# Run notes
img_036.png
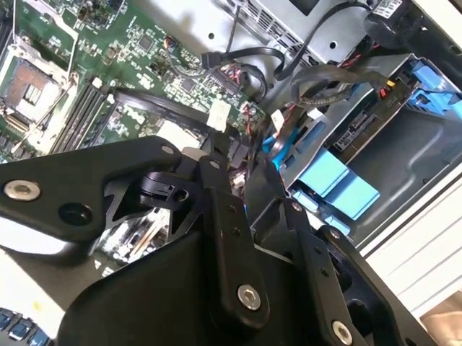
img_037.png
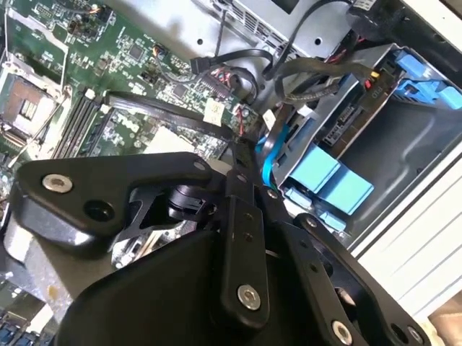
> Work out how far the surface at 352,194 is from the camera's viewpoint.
19.4 centimetres
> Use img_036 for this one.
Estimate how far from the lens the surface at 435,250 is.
38.6 centimetres
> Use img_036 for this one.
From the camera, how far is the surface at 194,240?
8.2 centimetres
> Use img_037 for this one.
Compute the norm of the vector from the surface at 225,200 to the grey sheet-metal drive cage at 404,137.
18.9 centimetres
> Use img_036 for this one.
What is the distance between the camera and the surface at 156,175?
10.0 centimetres
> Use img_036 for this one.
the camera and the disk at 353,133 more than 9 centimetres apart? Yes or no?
Yes
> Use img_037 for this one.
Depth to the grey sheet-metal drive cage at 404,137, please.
22.3 centimetres
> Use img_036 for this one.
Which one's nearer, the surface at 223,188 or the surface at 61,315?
The surface at 61,315
